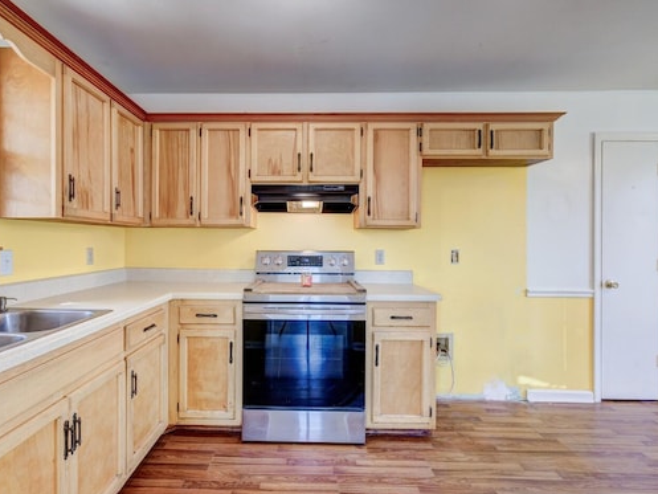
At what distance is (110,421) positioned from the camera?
1.67 meters

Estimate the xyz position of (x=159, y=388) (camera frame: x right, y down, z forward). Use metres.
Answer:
(-1.04, 0.87, 2.24)

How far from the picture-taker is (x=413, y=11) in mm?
2006

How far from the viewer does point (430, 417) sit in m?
2.48

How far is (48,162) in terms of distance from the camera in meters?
1.70

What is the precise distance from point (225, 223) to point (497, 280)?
86.2 inches

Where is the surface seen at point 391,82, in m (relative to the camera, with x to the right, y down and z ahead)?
(0.46, -1.24, 2.89)

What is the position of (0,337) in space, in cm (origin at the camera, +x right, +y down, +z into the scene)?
(-122, 33, 132)

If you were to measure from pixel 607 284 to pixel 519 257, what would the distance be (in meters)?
0.69

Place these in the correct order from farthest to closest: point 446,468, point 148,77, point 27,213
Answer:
1. point 148,77
2. point 446,468
3. point 27,213

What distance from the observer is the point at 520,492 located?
2.01 metres

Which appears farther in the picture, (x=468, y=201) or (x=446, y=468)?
(x=468, y=201)

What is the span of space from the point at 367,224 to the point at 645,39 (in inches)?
77.1

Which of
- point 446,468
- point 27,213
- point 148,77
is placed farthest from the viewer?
point 148,77

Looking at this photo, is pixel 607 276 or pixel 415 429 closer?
pixel 415 429

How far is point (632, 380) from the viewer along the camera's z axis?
10.3ft

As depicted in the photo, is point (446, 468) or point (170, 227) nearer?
point (446, 468)

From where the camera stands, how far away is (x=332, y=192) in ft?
9.00

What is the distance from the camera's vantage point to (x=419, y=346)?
248 cm

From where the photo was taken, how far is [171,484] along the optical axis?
1.93 metres

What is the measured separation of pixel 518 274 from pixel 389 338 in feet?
4.44

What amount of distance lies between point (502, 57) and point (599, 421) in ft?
8.50

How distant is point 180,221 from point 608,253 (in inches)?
131
